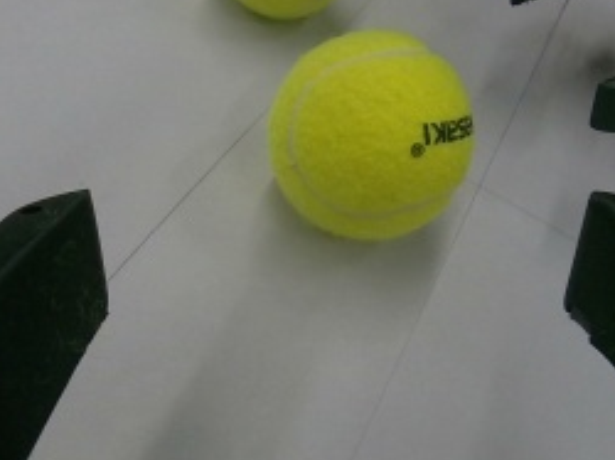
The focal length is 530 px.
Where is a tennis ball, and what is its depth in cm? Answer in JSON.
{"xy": [370, 134], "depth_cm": 14.6}
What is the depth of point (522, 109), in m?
0.263
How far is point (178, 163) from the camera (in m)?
0.196
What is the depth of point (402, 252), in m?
0.198
